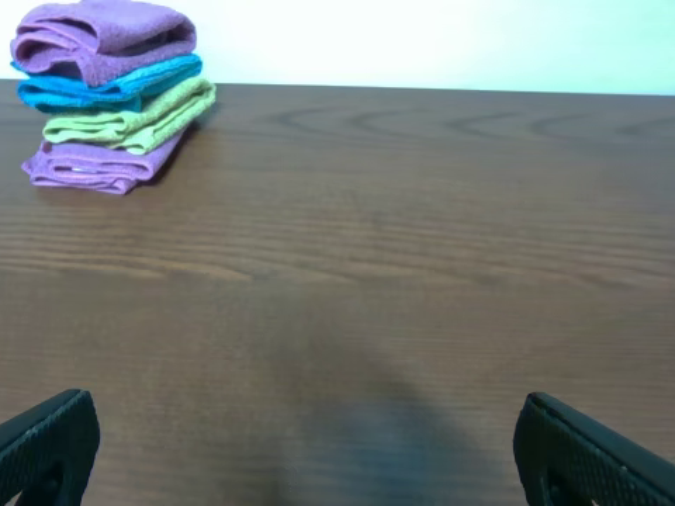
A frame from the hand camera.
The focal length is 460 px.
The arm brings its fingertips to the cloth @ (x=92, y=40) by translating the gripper 16.9 centimeters to the left, 6.6 centimeters up and 33.0 centimeters forward.
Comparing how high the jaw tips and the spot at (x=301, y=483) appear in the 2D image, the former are higher.
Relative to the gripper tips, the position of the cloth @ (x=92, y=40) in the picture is higher.
